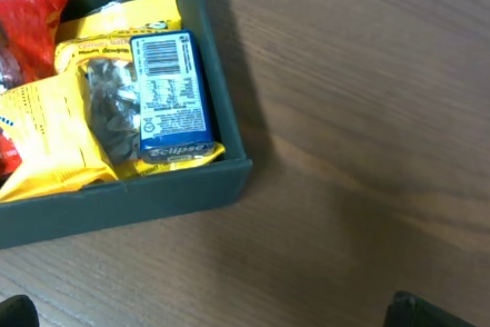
(1) Does the white barcode packet seen at (175,128) surpass 45 mm in width? True or false?
Solution: false
(2) What's the overall length of the white barcode packet seen at (175,128)?
Solution: 76 mm
(3) I want to know how far the yellow packet seen at (39,111) is from the camera.
Solution: 178 mm
